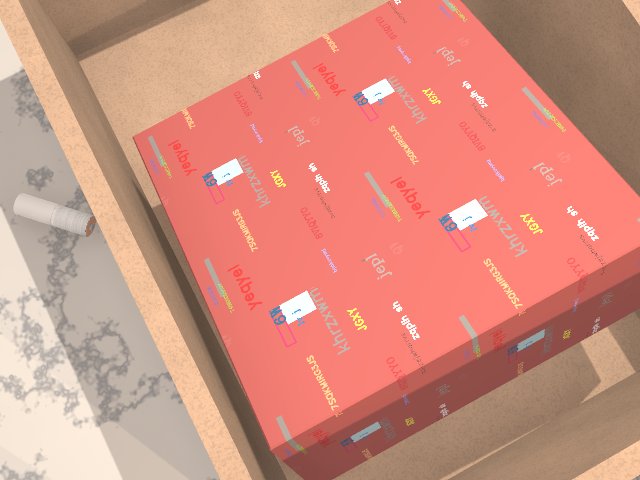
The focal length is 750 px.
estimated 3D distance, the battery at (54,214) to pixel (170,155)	0.119 m.
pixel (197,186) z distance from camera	0.385 m.
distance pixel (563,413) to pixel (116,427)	0.272 m.
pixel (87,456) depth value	0.452 m.
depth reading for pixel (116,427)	0.456 m.
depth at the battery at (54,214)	0.474 m.
